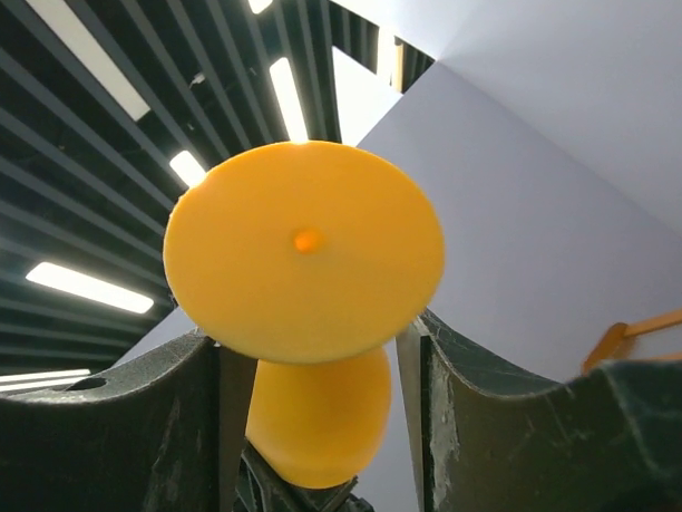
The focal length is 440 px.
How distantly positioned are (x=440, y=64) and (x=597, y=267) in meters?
0.53

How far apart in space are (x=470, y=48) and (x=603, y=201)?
0.40 meters

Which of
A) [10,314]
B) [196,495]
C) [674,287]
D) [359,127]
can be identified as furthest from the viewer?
[10,314]

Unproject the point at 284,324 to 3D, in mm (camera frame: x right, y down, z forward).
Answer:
(-12, 14, 91)

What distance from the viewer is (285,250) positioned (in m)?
0.10

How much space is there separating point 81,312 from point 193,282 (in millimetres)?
3058

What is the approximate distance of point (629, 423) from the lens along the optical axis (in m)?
0.03

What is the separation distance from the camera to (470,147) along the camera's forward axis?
35.73 inches

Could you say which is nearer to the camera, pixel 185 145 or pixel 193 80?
pixel 193 80

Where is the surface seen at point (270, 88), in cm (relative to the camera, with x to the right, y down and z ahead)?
(-40.9, -96.5, 251.5)

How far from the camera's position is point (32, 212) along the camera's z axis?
1987mm

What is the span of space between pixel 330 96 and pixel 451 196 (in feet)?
7.82

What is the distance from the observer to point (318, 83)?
9.222 ft

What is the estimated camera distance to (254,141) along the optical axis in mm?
2810

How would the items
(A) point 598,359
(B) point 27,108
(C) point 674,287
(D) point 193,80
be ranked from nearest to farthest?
1. (A) point 598,359
2. (C) point 674,287
3. (B) point 27,108
4. (D) point 193,80

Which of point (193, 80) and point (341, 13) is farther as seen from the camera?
point (341, 13)

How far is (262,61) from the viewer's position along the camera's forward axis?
7.523 feet

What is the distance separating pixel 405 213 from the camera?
102 millimetres

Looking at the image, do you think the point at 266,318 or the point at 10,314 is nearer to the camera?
the point at 266,318

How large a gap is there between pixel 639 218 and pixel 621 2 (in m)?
0.43

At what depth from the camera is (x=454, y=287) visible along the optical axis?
0.85 metres

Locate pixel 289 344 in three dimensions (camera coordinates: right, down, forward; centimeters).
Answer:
(-1.1, 1.8, 9.0)

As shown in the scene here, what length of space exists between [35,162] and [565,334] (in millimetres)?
2073
